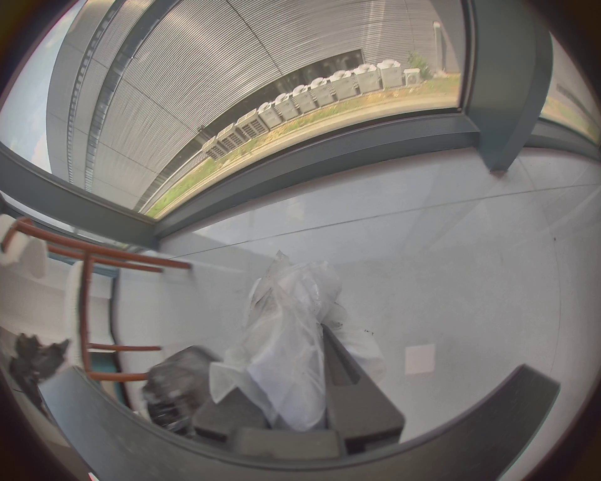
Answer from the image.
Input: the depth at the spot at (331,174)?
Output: 37.6 centimetres, roughly.
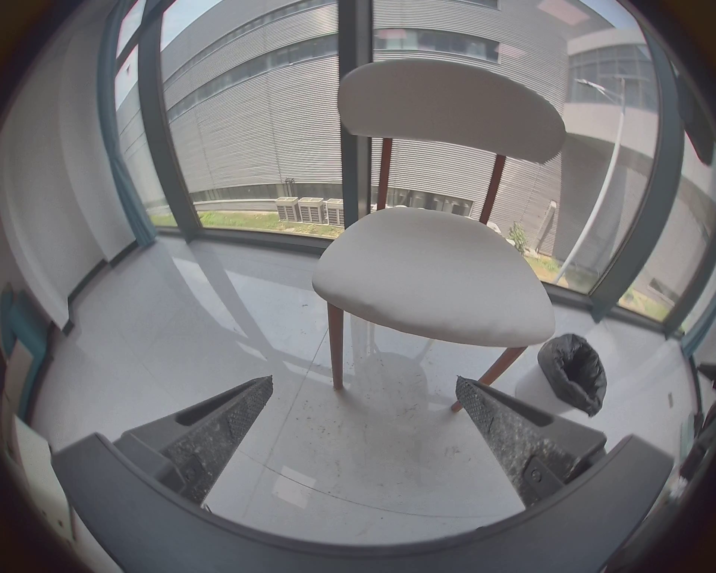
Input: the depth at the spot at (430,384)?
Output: 55.7 centimetres, roughly.
